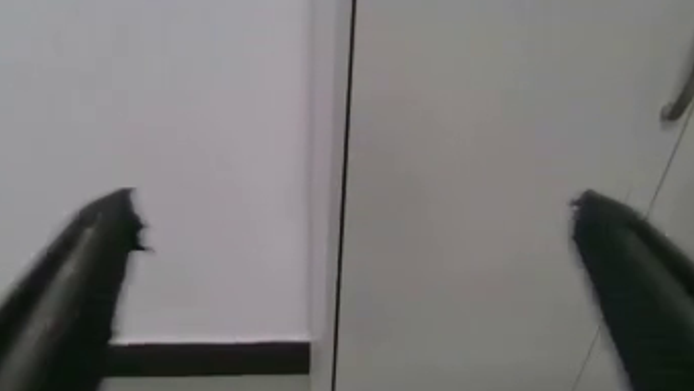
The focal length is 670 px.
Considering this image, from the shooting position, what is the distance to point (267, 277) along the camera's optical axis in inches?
28.26

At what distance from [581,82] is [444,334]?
0.671 ft

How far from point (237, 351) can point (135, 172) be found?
0.264 meters

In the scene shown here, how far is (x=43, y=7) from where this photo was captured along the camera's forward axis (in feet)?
1.737

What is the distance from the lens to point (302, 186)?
65.1 cm

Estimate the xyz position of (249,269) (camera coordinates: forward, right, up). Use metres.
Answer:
(0.707, -0.108, -0.080)

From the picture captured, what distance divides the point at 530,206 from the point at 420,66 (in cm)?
12.5

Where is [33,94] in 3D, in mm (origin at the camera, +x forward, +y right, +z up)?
(569, -276, 88)

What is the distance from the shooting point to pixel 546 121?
38.2 cm

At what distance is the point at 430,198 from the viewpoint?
403 millimetres

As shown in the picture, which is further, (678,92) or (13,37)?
(13,37)

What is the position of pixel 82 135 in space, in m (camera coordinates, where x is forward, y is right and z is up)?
(0.595, -0.244, 0.055)

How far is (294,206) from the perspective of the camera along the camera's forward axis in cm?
66.5

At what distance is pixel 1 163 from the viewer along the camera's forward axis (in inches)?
23.68

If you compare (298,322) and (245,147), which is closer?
(245,147)

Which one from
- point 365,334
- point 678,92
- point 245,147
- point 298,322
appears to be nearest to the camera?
point 678,92

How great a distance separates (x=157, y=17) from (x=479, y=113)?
0.996 ft

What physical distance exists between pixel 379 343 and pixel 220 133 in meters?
0.252

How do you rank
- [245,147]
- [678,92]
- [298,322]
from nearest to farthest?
[678,92] < [245,147] < [298,322]

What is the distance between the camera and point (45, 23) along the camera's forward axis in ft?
1.760

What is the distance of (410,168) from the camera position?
0.387 meters

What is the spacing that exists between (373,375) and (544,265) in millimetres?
153
